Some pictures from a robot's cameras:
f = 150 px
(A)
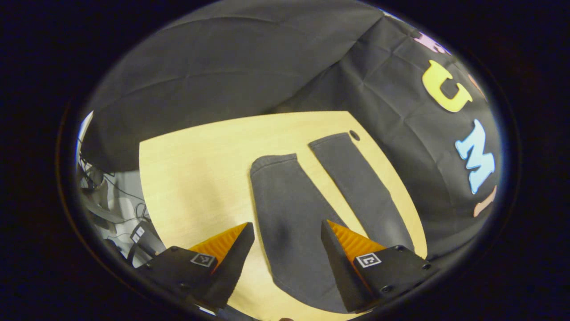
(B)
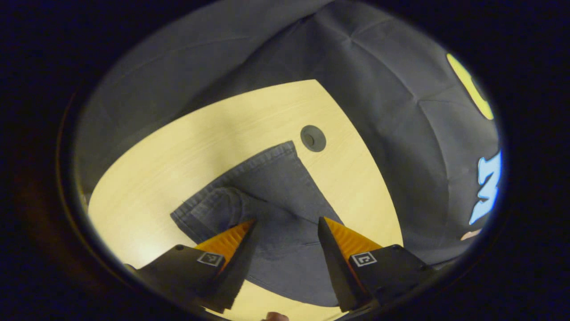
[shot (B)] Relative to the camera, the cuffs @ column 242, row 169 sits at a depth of two hundred twenty-three millimetres.
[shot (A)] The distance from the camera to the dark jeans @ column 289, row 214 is two hundred sixty-one millimetres.
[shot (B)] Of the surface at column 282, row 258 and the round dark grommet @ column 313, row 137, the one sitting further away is the round dark grommet @ column 313, row 137.
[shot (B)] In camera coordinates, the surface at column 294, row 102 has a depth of three hundred thirteen millimetres.
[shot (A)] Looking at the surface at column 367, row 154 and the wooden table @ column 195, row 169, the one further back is the surface at column 367, row 154.
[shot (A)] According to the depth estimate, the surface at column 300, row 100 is one thousand one hundred twenty-one millimetres from the camera.
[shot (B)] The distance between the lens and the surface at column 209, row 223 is one hundred seventy-five millimetres.
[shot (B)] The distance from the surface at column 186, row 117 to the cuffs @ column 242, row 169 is one hundred fifty-three millimetres.
